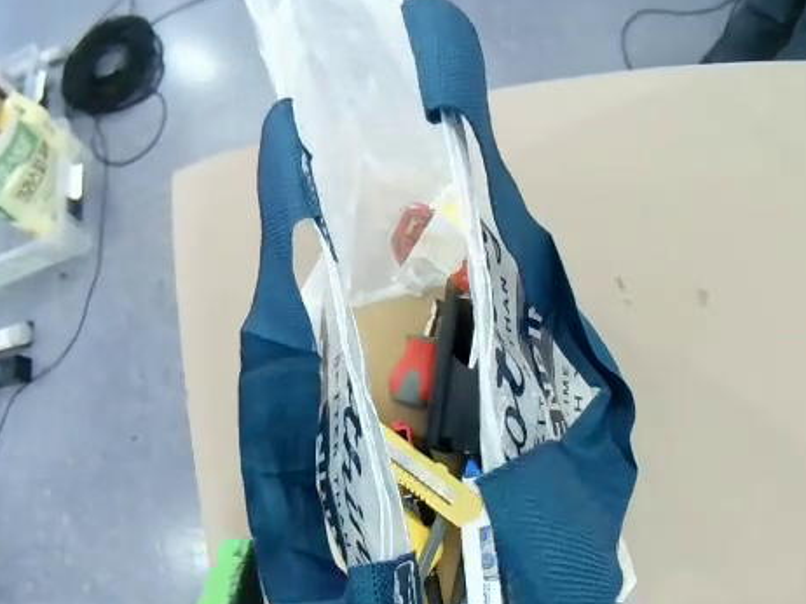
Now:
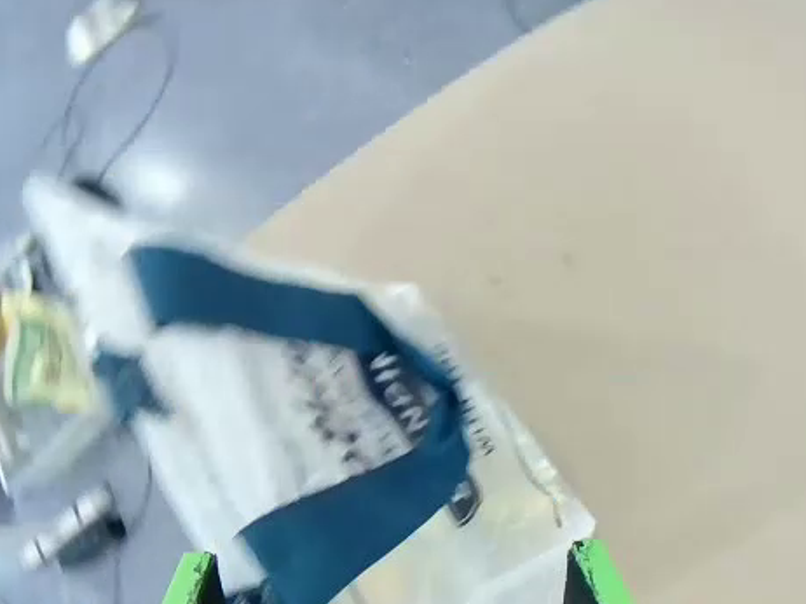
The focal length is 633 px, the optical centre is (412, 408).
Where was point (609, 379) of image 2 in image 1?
[696, 437]
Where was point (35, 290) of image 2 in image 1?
[42, 104]
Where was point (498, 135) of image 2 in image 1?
[675, 143]
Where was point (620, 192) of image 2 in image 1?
[772, 258]
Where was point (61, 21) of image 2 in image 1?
out of view
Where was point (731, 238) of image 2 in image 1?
out of view
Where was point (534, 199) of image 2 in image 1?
[689, 223]
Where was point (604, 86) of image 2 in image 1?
[791, 151]
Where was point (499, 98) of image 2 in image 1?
[688, 109]
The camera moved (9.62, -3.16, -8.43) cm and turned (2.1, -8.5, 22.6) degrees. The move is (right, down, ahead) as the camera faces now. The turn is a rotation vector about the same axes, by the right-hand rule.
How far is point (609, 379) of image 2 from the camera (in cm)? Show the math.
Same point in image 1: (696, 437)
Lens distortion: too large to triangulate
Estimated depth ≈ 44.7 cm
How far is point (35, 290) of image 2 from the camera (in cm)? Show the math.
Same point in image 1: (42, 104)
Lens distortion: too large to triangulate
Estimated depth ≈ 188.3 cm
